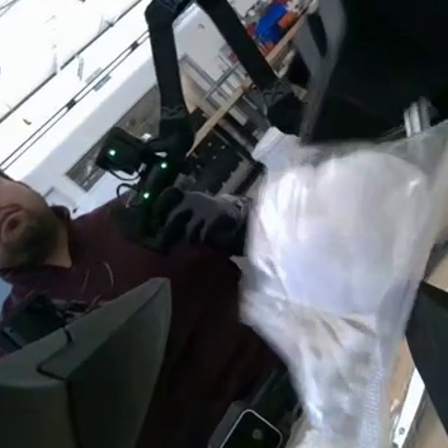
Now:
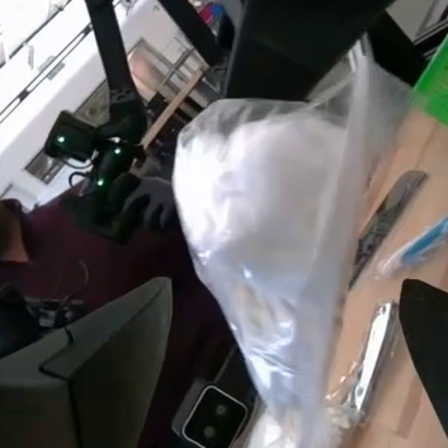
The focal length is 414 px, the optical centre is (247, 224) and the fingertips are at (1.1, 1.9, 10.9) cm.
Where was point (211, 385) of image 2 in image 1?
[249, 408]
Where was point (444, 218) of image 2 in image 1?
out of view
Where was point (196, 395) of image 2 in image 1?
[234, 417]
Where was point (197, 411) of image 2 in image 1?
[234, 434]
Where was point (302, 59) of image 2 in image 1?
[377, 112]
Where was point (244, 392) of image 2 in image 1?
[278, 418]
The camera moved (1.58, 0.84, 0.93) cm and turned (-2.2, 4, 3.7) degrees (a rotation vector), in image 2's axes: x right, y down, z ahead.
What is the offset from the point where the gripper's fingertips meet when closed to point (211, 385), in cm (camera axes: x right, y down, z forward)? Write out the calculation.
Same point in image 1: (249, 408)
Lens distortion: small
Without the rotation = (249, 408) rotated by (2.2, -4, -3.7) degrees = (231, 390)
Parallax in x = 231 - 211 = 20 px
Pixels from centre = 231 - 247 = -16 px
Depth = (focal length × move right - pixels from centre × move ahead) / parallax = (414 × 1.58 - (-16) × 0.93) / 20 = (654.12 - (-14.88)) / 20 = 669 / 20 = 33.5 cm
Right of the camera = (x - centre x) × depth / focal length = (211 - 247) × 33.5 / 414 = -2.9 cm
Down from the camera = (y - centre y) × depth / focal length = (385 - 224) × 33.5 / 414 = 13.0 cm
Offset = (right, down, depth) - fingertips = (-2.9, 13.0, 33.5) - (1.1, 1.9, 10.9) = (-4.0, 11.1, 22.6) cm
If I closed now, would that point be between the fingertips? no
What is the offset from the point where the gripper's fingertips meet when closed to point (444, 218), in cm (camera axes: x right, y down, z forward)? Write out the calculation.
Same point in image 1: out of view, so can't triangulate
Depth ≈ 29.4 cm
Right of the camera = (x - centre x) × depth / focal length = (444 - 247) × 29.4 / 414 = 14.0 cm
Down from the camera = (y - centre y) × depth / focal length = (218 - 224) × 29.4 / 414 = -0.4 cm
Offset = (right, down, depth) - fingertips = (14.0, -0.4, 29.4) - (1.1, 1.9, 10.9) = (12.9, -2.3, 18.5) cm
If I closed now, would that point be between the fingertips? no
